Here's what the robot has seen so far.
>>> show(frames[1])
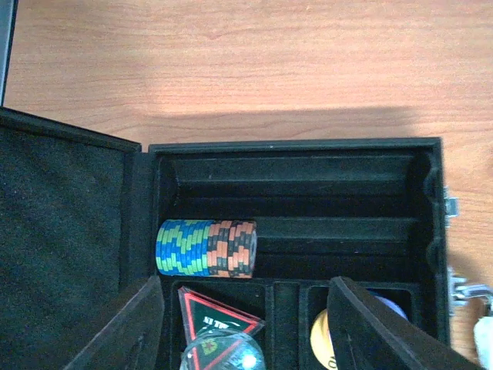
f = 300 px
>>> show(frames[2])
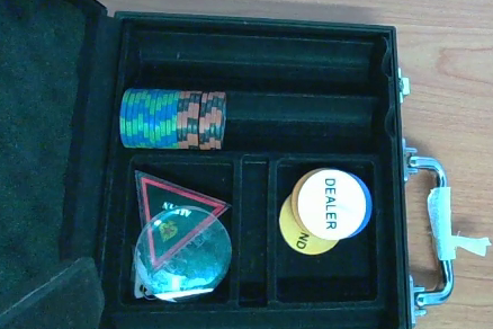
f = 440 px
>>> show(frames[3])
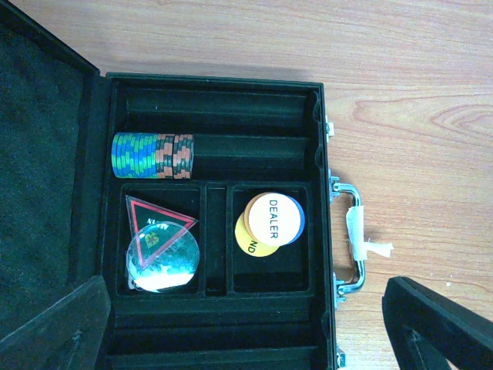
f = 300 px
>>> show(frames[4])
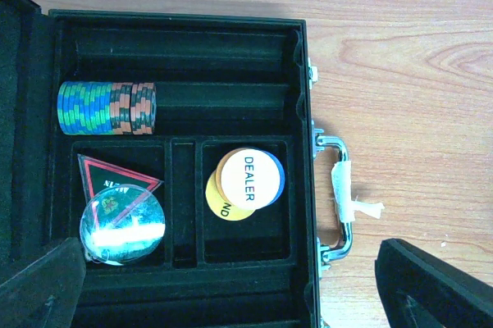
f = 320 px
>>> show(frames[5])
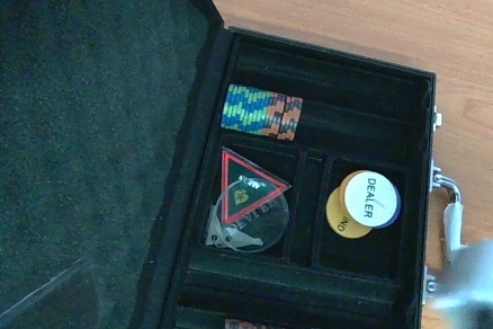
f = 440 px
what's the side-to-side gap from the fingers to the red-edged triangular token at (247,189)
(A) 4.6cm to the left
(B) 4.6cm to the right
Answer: A
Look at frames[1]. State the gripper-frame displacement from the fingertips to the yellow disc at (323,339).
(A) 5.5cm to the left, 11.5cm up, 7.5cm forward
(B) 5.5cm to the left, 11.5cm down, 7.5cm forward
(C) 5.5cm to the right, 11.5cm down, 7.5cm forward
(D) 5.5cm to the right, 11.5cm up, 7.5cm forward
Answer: C
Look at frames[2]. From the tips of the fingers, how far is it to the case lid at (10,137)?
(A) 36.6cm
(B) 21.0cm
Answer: B
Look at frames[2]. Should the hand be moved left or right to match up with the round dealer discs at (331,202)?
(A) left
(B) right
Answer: B
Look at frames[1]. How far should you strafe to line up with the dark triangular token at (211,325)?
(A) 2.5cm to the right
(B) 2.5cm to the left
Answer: B
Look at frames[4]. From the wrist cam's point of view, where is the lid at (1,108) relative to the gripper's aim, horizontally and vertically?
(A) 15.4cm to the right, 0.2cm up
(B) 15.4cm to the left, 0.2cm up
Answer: B
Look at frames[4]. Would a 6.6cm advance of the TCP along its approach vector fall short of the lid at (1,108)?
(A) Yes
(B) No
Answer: A
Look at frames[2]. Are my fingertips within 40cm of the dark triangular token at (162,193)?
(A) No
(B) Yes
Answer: B
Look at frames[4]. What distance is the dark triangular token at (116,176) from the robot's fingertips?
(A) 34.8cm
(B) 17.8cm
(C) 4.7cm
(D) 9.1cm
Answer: B
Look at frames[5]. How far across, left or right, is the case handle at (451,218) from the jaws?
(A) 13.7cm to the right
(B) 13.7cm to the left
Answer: A
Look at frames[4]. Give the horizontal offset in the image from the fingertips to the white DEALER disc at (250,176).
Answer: 1.6cm to the right
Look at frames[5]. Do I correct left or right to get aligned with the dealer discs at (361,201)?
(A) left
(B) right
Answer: B
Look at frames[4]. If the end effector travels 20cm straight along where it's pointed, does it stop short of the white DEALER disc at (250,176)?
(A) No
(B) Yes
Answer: A
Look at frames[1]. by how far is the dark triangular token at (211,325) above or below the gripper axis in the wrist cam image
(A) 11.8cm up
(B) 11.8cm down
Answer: B
